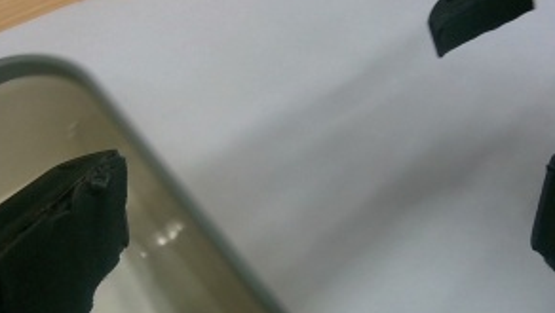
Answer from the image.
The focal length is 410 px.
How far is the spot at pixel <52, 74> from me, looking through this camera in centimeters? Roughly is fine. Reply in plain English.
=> Roughly 21 cm from the viewpoint.
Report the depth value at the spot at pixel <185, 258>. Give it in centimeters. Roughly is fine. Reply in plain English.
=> The camera is 24 cm from the spot at pixel <185, 258>.
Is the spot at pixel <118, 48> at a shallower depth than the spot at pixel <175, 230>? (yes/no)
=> no
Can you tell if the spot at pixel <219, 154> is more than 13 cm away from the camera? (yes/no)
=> yes
